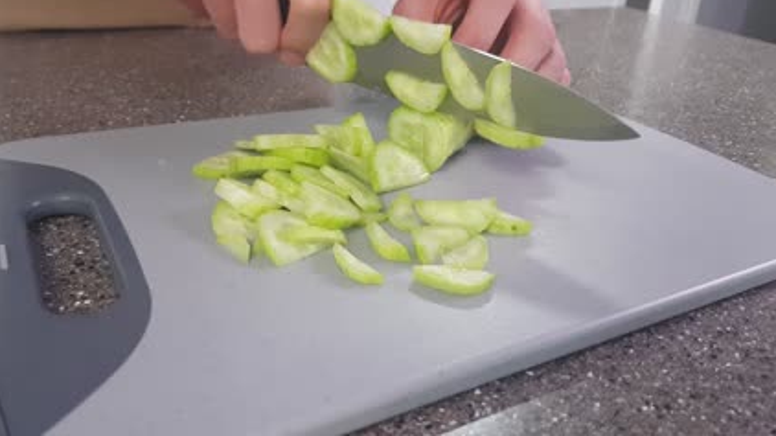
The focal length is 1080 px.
Prompt: Any idea how wide the cutting board handle hole is (millimeters)? Answer in JSON.
Response: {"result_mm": 35}

Prompt: I'd like the real length of the green cucumber slice at pixel (453, 278), please. Report lengths in millimeters. Answer in JSON.
Response: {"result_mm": 37}

